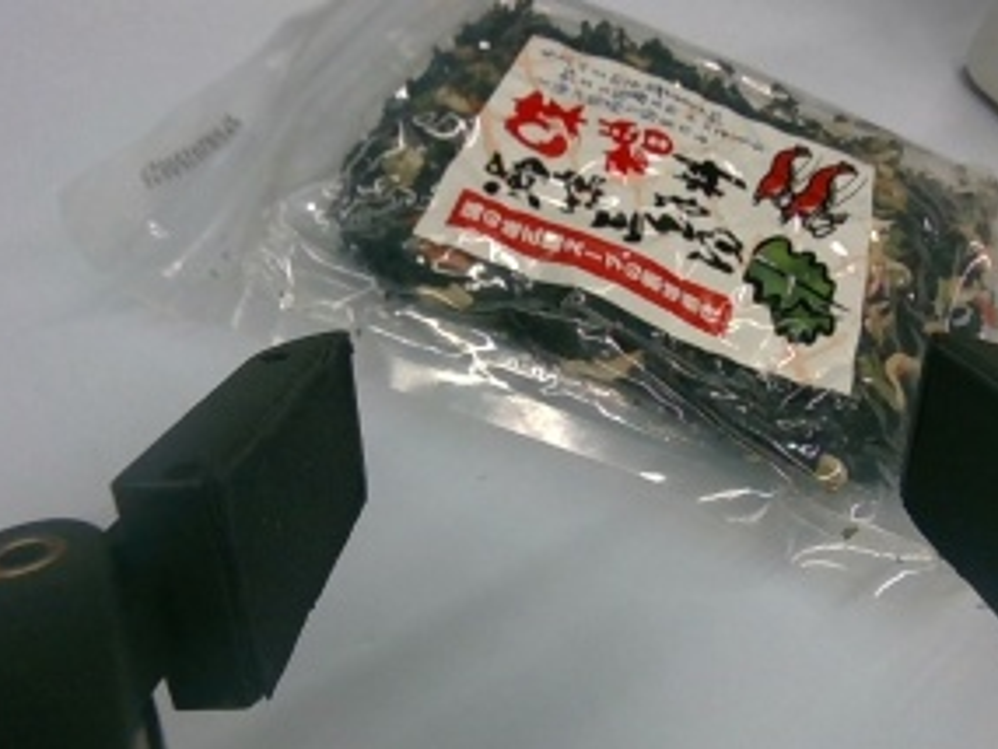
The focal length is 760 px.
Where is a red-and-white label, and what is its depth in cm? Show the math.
Location: (618, 187)
Edge pixels: (474, 131), (862, 285)
Apparent span = sqrt((862 - 474)^2 + (285 - 131)^2) = 417 px
Physical span: about 11.8 cm
Depth = focal length * physical span / apparent span = 760 * 11.8 / 417 = 21.5 cm
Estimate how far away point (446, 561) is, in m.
0.174
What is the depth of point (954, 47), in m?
0.359
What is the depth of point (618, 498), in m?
0.193
